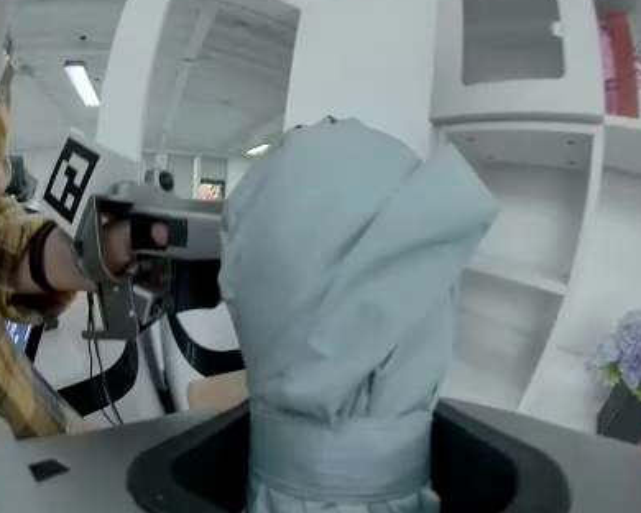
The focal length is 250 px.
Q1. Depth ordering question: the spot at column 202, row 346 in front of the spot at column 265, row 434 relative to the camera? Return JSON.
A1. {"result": false}

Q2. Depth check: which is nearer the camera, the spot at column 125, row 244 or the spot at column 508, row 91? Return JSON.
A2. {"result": "spot at column 125, row 244"}

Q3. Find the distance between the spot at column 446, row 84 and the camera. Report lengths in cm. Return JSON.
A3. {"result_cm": 37.3}

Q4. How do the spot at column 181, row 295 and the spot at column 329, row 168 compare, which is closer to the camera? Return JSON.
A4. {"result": "spot at column 329, row 168"}

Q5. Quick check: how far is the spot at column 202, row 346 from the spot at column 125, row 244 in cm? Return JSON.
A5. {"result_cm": 56.9}

